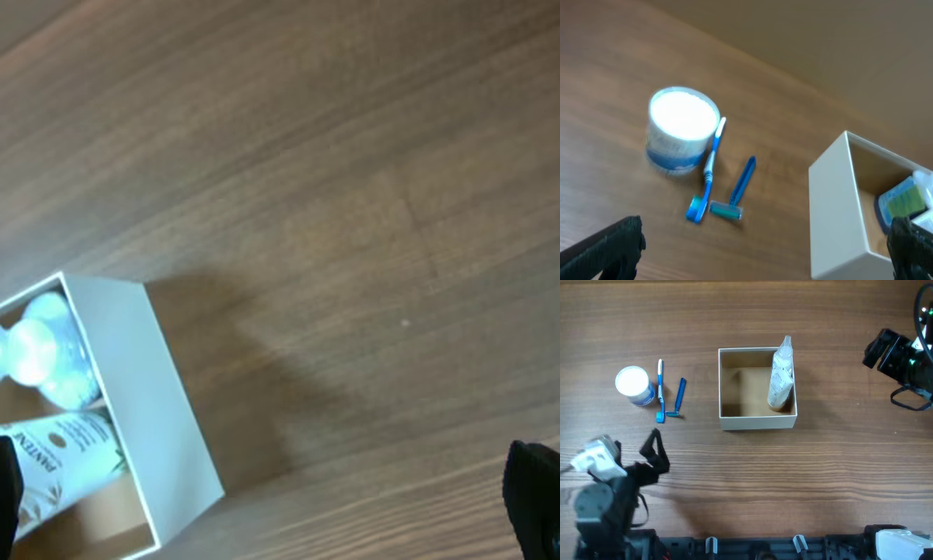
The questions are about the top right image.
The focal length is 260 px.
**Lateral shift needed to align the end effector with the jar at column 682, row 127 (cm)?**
left: 9.5

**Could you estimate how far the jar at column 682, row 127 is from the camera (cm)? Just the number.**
28.6

